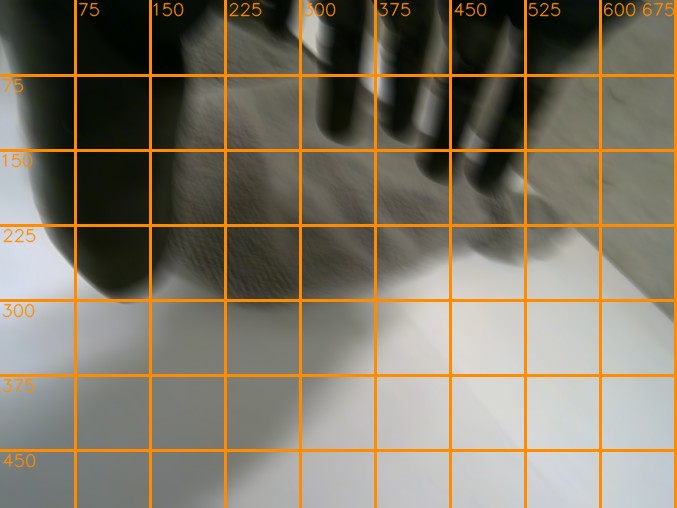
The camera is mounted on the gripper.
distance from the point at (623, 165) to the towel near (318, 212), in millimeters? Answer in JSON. {"result_mm": 593}
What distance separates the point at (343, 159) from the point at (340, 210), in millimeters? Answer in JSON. {"result_mm": 42}
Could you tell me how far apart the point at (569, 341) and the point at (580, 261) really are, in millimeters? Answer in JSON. {"result_mm": 239}
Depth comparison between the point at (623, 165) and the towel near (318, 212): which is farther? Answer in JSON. {"result": "point at (623, 165)"}
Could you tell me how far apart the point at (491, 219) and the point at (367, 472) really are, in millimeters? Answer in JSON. {"result_mm": 239}
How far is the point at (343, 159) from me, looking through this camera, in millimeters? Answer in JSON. {"result_mm": 266}
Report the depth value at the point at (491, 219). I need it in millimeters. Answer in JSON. {"result_mm": 338}
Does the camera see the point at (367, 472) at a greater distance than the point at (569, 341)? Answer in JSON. {"result": false}
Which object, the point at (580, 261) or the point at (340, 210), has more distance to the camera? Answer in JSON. {"result": "point at (580, 261)"}
